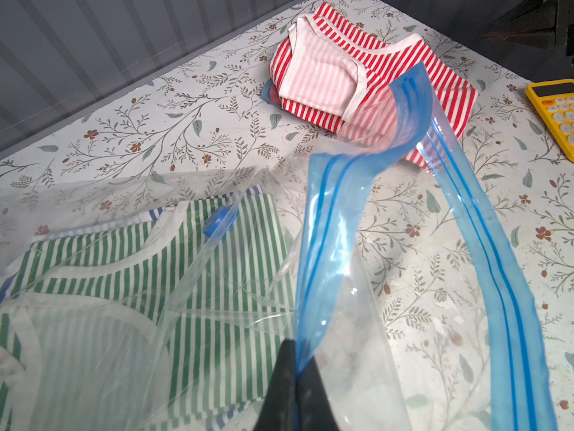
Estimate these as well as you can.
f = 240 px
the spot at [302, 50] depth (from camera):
33.8 centimeters
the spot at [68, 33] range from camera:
34.9 centimeters
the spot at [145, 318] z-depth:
24.5 centimeters
